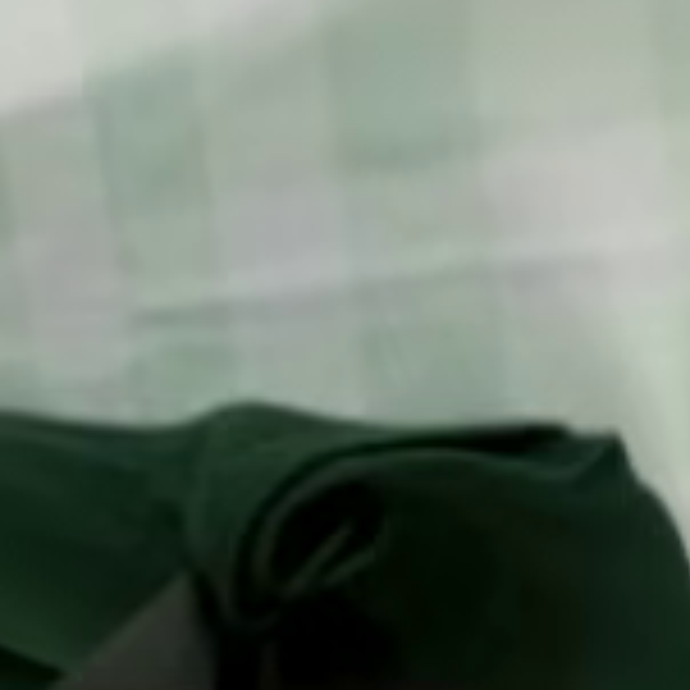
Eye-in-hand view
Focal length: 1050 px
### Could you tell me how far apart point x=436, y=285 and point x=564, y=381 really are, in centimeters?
4 centimeters

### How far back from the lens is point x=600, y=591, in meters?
0.25 meters

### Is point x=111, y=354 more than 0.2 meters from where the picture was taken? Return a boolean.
true

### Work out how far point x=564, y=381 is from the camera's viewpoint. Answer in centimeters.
26 centimeters

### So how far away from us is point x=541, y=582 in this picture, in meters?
0.24 meters

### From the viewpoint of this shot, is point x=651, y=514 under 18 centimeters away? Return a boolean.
false

